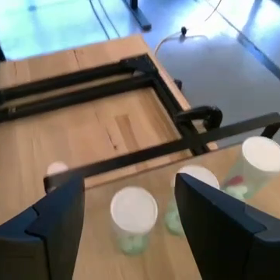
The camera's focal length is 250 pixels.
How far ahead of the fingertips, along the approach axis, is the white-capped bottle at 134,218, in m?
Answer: 0.02 m.
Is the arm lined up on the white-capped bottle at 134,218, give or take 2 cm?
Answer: Nope.
